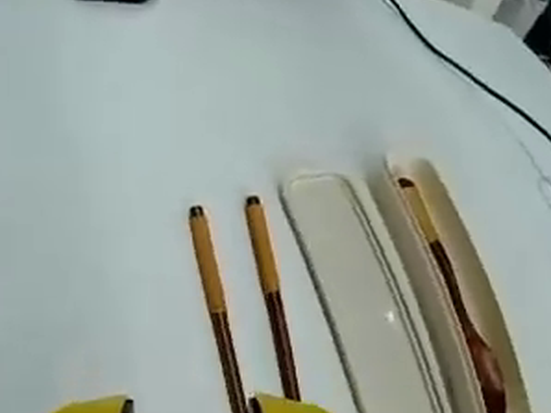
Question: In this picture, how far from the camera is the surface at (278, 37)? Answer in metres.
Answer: 0.369

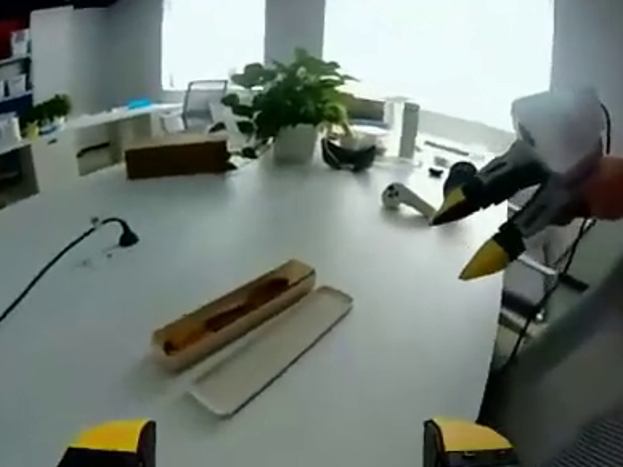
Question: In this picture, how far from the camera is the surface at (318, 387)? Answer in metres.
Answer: 0.320

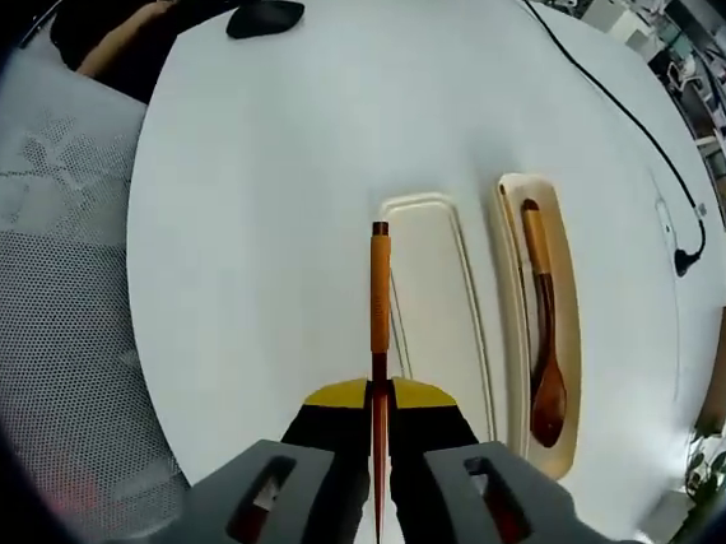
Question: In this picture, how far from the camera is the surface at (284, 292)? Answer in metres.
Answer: 0.165

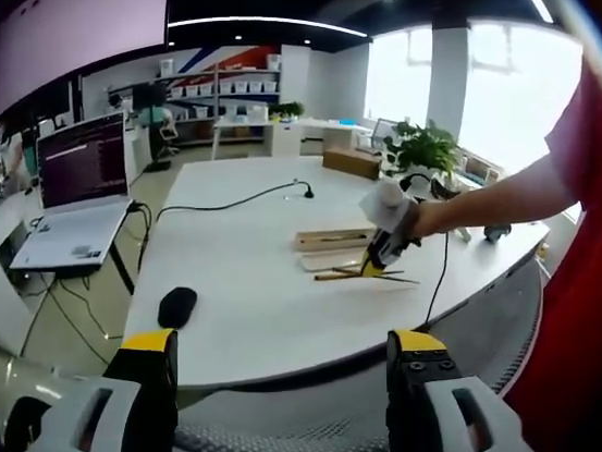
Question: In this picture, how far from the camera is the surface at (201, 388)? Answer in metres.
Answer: 0.262

